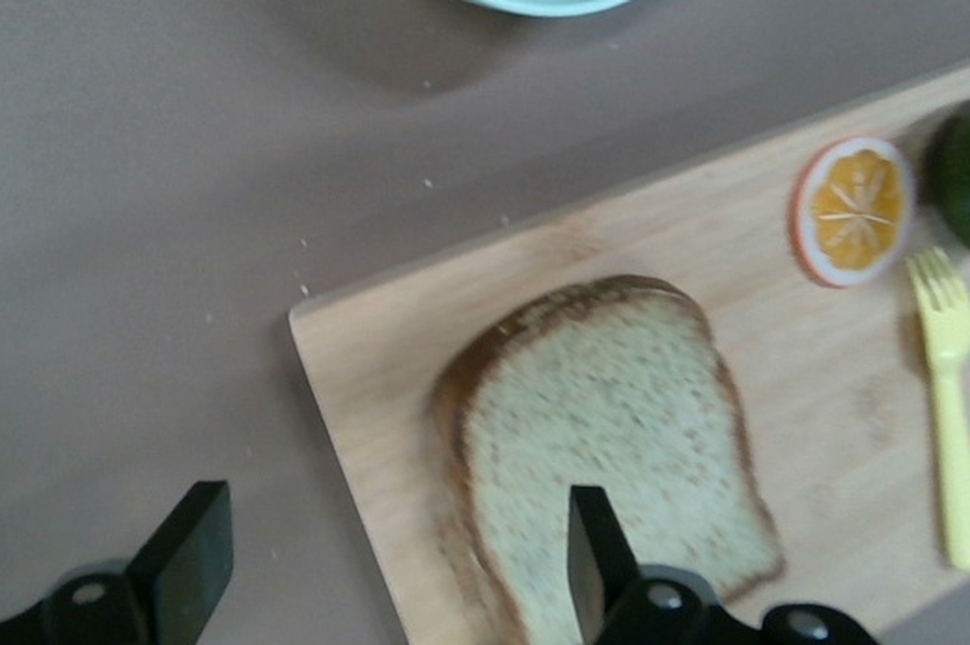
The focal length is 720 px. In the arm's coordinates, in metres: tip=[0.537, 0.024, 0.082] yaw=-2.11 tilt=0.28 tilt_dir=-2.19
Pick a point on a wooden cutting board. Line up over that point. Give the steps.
Wooden cutting board: pixel (411, 342)
Spot straight below the gripper: (351, 399)
Gap right in the image: about 0.021 m
Gap up in the image: about 0.018 m
Image right, in the arm's axes = (cos(yaw), sin(yaw)) = (cos(-2.11), sin(-2.11)) = (-0.513, -0.858)
Image up, in the arm's axes = (-sin(yaw), cos(yaw)) = (0.858, -0.513)
Move = gap right * image right + gap up * image up = 0.021 * (-0.513, -0.858) + 0.018 * (0.858, -0.513) = (0.005, -0.027) m
New position = tip + move = (0.537, 0.024) + (0.005, -0.027) = (0.542, -0.003) m
Length of the move = sqrt(0.005^2 + (-0.027)^2) = 0.027 m
Lined up already (within 0.02 m)? 0.027 >= 0.02, so no
